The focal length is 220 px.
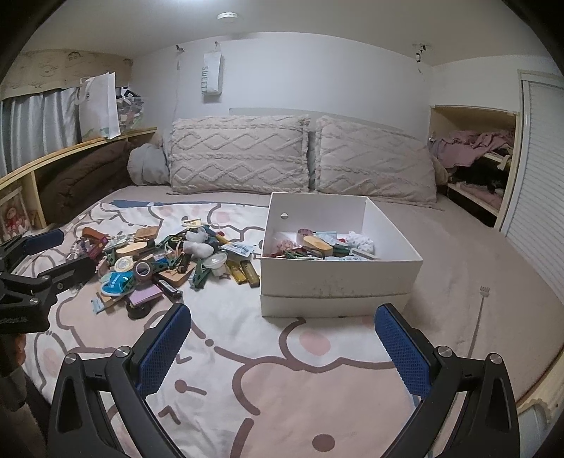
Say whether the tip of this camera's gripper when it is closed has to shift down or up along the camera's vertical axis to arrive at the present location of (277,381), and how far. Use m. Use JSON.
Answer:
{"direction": "down", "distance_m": 0.139}

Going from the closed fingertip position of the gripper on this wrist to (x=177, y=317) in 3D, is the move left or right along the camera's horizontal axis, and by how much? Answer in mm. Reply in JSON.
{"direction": "left", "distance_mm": 53}

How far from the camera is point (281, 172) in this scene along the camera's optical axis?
0.923 metres

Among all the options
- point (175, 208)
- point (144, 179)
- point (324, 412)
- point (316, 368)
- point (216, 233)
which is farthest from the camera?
point (144, 179)

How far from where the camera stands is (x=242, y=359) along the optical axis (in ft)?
0.867

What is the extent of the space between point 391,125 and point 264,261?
56.33 inches

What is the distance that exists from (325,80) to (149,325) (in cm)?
147.4

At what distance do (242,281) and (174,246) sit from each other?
0.213 metres

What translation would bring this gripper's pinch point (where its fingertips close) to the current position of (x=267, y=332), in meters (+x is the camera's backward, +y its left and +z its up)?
(-0.185, 0.027, -0.101)

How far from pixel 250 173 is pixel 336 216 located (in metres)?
0.496

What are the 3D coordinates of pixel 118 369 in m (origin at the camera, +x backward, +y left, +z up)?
(-0.051, 0.059, -0.045)

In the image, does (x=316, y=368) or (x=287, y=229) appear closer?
(x=316, y=368)

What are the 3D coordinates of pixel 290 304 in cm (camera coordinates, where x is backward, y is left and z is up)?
(-33.4, -1.0, -9.7)

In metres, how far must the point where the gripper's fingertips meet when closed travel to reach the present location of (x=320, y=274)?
0.183

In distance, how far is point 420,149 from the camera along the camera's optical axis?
93.0cm

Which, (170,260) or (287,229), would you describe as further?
(287,229)

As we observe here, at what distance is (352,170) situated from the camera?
2.971ft

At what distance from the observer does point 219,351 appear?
0.273 metres

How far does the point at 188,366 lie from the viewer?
0.790 ft

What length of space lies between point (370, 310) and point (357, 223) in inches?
12.06

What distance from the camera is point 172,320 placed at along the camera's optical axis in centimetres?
8.9

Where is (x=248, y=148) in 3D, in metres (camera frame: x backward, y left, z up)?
(-0.885, 0.155, 0.413)

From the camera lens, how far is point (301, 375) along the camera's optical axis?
0.245 m

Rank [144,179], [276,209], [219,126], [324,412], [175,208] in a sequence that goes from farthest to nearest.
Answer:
[144,179] > [219,126] > [175,208] > [276,209] > [324,412]

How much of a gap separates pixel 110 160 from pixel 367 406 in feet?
4.175

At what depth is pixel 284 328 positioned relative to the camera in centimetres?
32.2
